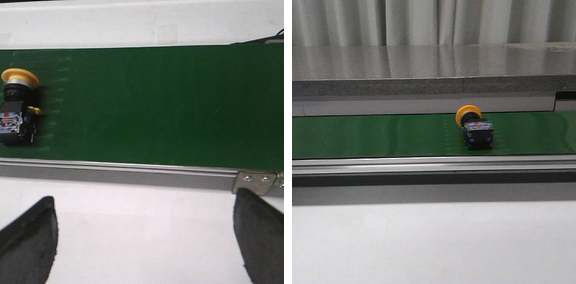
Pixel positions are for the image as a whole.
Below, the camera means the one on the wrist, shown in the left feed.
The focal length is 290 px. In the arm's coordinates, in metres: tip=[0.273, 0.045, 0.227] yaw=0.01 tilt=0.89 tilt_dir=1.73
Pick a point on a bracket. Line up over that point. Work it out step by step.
Bracket: at (256, 180)
Going straight down, the gripper lands at: (186, 267)
Error right in the picture ≈ 0.075 m
Error up in the picture ≈ 0.064 m
Picture right, in the arm's axes = (cos(yaw), sin(yaw)) = (cos(0.01), sin(0.01)) = (1.000, 0.010)
Picture up, in the arm's axes = (-sin(yaw), cos(yaw)) = (-0.010, 1.000)
Move = error right × picture right + error up × picture up = 0.075 × (1.000, 0.010) + 0.064 × (-0.010, 1.000) = (0.074, 0.065) m
New position = tip + move = (0.273, 0.045) + (0.074, 0.065) = (0.347, 0.110) m
Length of the move = √(0.074² + 0.065²) = 0.098 m
Lined up already (within 0.02 m)? 0.098 ≥ 0.02, so no
